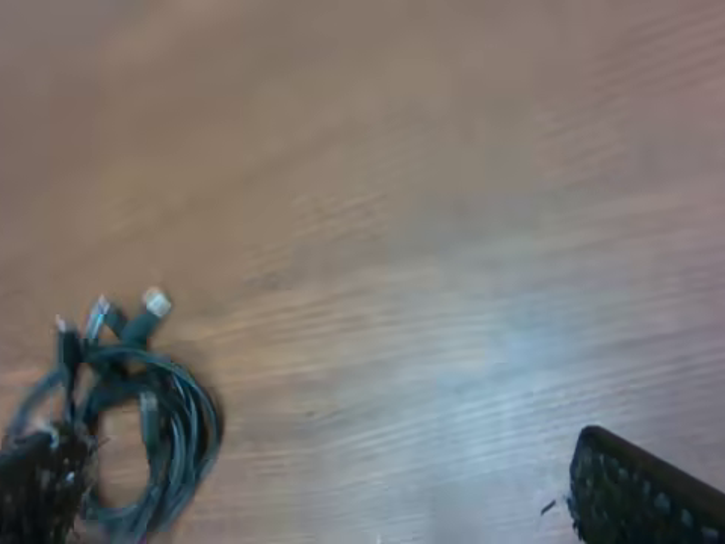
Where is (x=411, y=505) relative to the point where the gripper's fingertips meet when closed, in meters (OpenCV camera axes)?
(0.030, 0.081, 0.149)

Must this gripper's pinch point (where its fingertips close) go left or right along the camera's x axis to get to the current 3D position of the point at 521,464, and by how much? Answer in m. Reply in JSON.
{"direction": "right", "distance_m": 0.081}

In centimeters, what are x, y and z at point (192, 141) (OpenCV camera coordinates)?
(-14.0, -10.8, 39.6)

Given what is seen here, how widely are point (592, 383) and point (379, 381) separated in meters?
0.106

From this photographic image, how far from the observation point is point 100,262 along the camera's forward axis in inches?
14.70

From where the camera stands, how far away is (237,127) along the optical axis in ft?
1.263

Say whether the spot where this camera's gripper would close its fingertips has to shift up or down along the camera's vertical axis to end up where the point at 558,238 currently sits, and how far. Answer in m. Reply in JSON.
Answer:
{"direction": "up", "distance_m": 0.053}

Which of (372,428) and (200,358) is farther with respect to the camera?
(200,358)

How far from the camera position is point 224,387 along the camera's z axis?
299mm

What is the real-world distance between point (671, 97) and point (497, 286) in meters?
0.149

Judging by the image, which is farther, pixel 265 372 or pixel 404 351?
pixel 265 372

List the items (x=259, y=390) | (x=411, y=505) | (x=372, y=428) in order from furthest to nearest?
1. (x=259, y=390)
2. (x=372, y=428)
3. (x=411, y=505)

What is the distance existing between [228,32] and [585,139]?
1.064 ft

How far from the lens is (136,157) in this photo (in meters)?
0.409

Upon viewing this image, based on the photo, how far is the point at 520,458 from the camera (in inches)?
9.36

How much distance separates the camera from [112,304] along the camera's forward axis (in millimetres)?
352

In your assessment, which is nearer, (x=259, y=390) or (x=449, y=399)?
(x=449, y=399)

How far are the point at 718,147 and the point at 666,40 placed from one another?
3.20 inches

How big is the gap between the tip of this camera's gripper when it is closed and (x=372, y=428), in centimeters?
17.6

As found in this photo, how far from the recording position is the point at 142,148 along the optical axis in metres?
0.412

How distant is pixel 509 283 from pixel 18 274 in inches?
15.42

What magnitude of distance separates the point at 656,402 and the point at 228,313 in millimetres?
241

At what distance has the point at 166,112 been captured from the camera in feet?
1.380

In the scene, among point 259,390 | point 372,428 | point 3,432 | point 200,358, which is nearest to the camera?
point 372,428

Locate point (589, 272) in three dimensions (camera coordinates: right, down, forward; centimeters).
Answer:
(11.9, 0.0, 26.2)

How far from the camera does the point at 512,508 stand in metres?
0.231

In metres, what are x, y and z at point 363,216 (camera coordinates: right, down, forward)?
(0.000, -0.036, 0.317)
